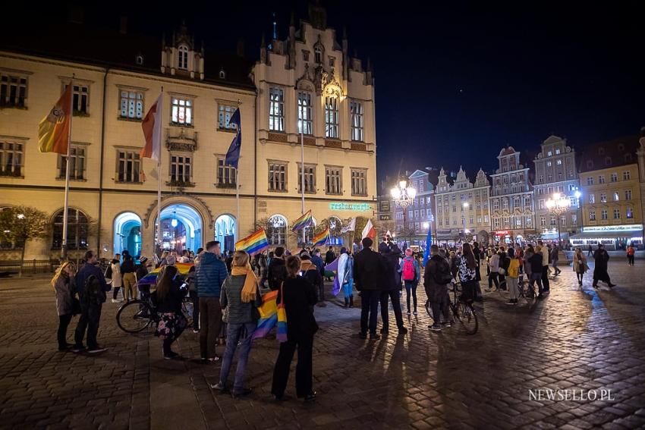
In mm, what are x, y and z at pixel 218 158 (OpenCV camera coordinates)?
(-8851, -4763, 32344)

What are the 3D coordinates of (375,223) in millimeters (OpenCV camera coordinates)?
(5248, 819, 37406)

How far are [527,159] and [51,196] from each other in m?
73.1

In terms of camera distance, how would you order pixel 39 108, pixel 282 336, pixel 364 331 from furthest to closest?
1. pixel 39 108
2. pixel 364 331
3. pixel 282 336

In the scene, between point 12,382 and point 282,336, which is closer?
point 282,336

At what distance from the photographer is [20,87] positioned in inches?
1064

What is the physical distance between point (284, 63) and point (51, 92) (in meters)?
18.5

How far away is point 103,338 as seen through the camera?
9094 mm

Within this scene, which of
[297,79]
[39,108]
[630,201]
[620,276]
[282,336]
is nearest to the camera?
[282,336]

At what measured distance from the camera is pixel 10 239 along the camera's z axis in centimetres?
2423

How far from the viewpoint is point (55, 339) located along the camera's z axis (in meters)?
8.95

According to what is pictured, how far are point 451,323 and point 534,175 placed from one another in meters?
69.7

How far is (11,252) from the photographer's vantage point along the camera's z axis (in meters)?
25.6

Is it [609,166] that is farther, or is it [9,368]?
[609,166]

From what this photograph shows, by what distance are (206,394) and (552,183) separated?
72997 mm

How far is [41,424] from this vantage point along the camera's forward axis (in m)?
4.68

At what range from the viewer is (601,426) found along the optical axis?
174 inches

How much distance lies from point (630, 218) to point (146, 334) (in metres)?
70.6

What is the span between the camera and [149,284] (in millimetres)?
10898

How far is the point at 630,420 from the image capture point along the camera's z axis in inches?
180

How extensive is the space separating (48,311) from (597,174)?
242 feet

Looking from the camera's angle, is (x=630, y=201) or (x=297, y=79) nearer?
(x=297, y=79)

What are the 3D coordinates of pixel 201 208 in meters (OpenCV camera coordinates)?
(-9.88, -0.56, 31.14)
